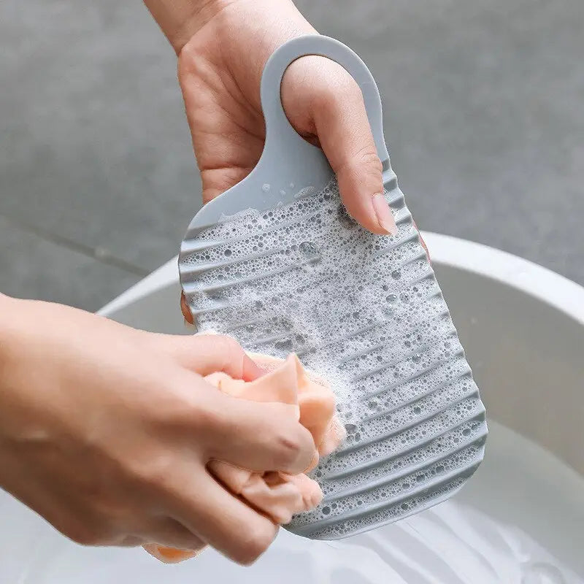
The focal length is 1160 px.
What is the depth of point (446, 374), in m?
0.506
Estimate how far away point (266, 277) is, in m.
0.502
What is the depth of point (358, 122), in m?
0.499
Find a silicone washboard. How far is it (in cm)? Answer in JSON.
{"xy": [339, 316], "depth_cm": 50.5}
